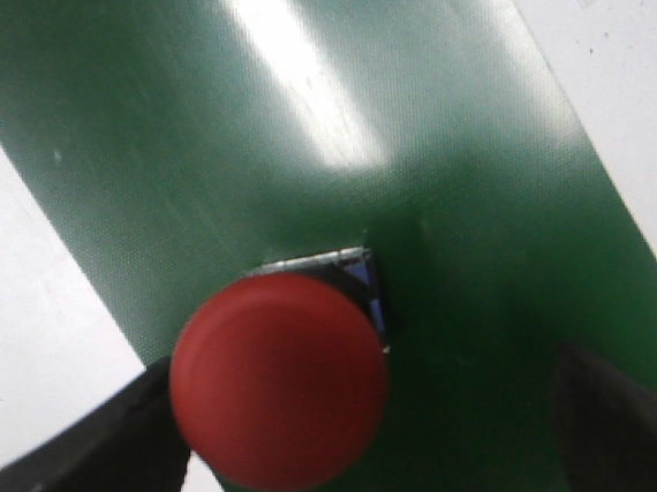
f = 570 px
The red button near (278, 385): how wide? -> approx. 3.3 centimeters
